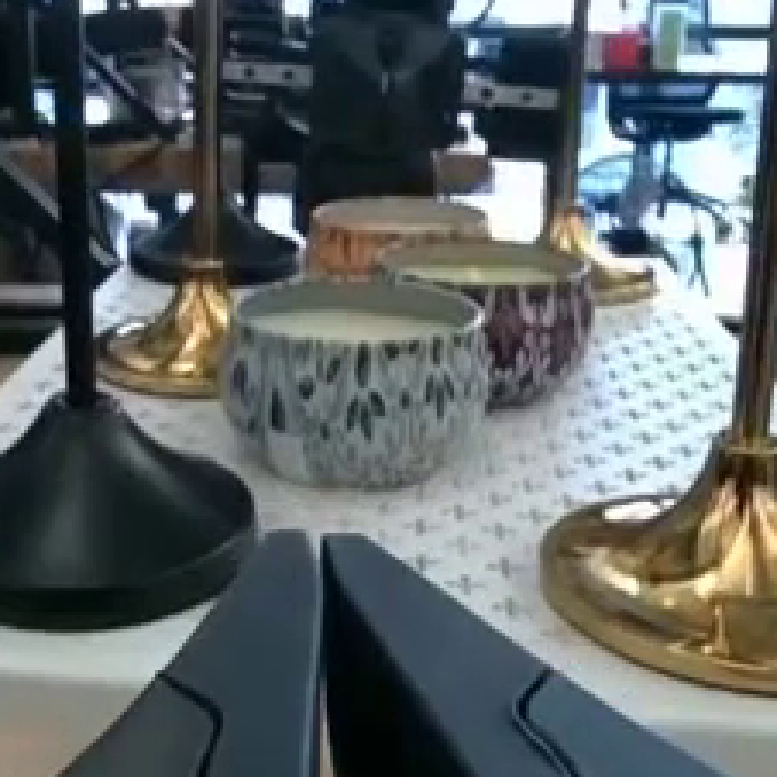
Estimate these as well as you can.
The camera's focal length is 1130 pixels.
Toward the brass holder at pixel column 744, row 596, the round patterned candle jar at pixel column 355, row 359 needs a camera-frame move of 6 centimetres to the right, 4 centimetres down and 5 centimetres back.
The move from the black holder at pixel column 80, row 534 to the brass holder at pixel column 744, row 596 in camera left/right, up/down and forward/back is 11 centimetres to the right, 1 centimetre down and 2 centimetres back.
